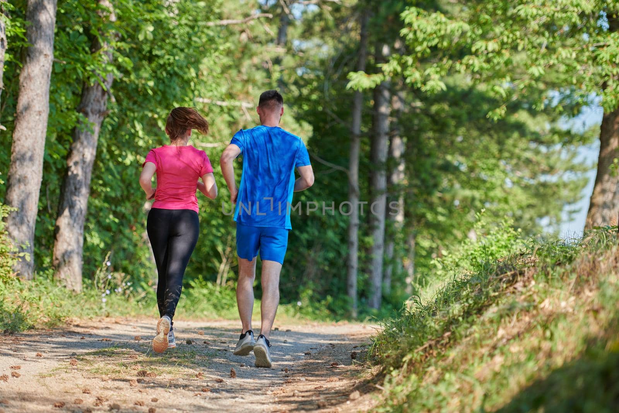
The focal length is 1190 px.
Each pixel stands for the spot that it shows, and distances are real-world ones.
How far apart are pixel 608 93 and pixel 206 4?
13.8m

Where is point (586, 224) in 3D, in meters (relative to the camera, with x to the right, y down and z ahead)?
(4.93, 0.32, 21.22)

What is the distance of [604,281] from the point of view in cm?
634

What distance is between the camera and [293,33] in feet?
187

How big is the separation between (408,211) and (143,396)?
3502 centimetres

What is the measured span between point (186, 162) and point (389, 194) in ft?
87.3

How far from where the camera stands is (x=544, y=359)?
5.40 m

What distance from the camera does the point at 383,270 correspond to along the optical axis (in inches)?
1559

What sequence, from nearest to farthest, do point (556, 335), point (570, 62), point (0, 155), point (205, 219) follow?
point (556, 335) < point (0, 155) < point (570, 62) < point (205, 219)

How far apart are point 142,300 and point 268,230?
13.1 m

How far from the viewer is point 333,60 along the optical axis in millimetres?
33562

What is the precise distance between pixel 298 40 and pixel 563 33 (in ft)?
114

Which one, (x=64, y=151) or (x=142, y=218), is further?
(x=142, y=218)

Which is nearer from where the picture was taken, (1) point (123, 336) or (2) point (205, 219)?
(1) point (123, 336)

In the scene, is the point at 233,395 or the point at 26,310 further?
the point at 26,310

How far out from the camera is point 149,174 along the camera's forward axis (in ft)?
33.8

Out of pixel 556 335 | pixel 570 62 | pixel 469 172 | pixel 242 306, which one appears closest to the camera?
pixel 556 335

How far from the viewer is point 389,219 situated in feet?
129

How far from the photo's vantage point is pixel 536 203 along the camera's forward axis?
74812mm

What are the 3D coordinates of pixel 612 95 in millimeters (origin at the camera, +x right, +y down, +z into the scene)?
(5133, -1889, 20187)

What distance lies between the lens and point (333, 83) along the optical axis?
114ft

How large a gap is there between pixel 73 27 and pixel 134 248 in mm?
6671

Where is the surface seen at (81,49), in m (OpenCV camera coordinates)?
(-3.41, -2.35, 17.81)
